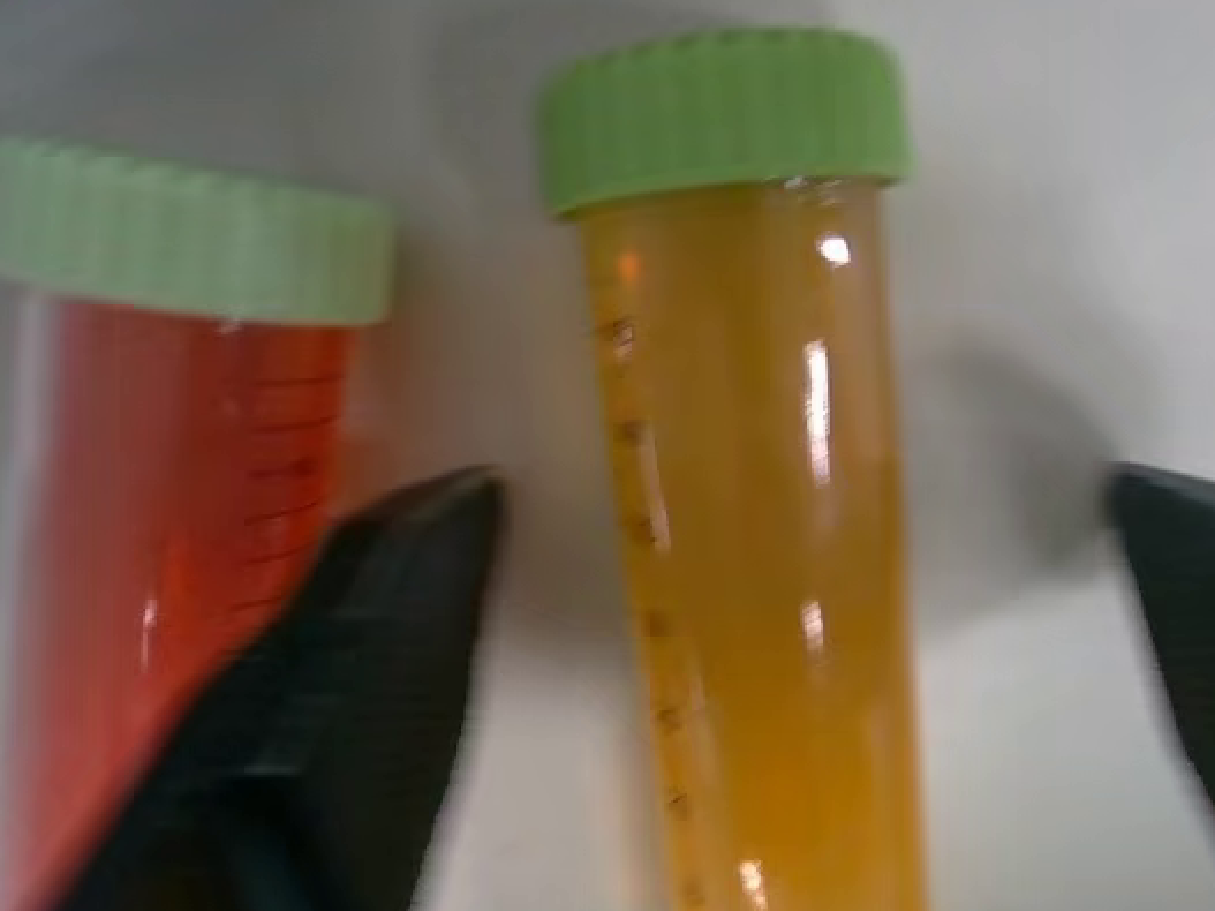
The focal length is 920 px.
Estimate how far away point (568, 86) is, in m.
0.09
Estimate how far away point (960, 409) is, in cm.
10.2
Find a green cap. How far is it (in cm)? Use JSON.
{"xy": [773, 102], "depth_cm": 8.1}
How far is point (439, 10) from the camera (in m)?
0.10
